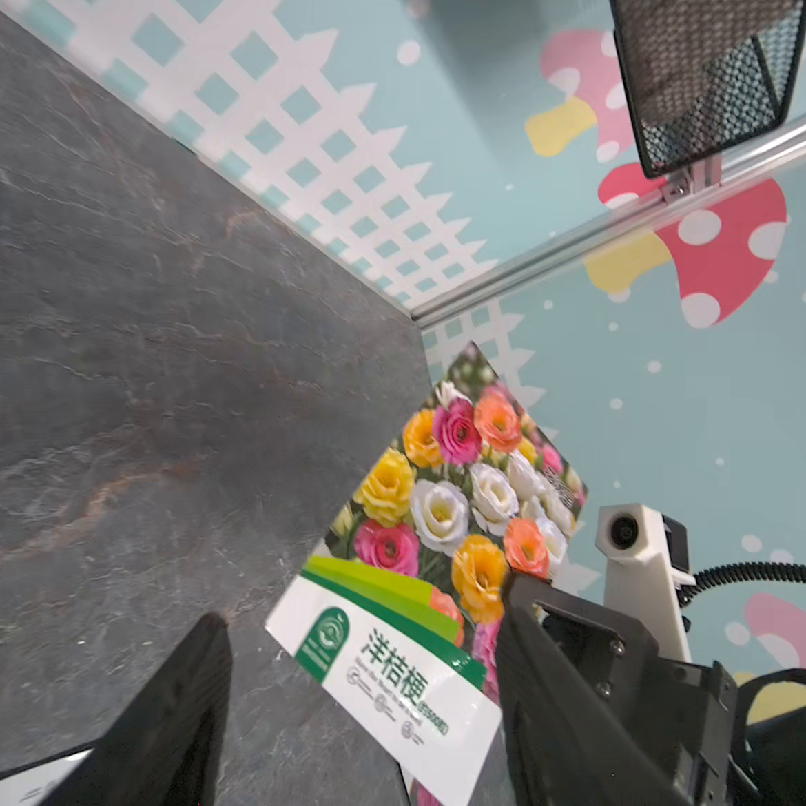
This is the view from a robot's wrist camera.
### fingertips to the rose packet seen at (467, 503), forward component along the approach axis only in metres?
0.132m

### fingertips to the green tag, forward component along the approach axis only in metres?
0.071m

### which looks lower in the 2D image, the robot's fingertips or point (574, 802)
point (574, 802)

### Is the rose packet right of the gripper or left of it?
right

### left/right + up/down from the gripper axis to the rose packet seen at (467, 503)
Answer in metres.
0.058m to the right / 0.079m down

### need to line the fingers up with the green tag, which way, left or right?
left

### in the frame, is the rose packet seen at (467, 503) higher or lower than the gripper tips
higher

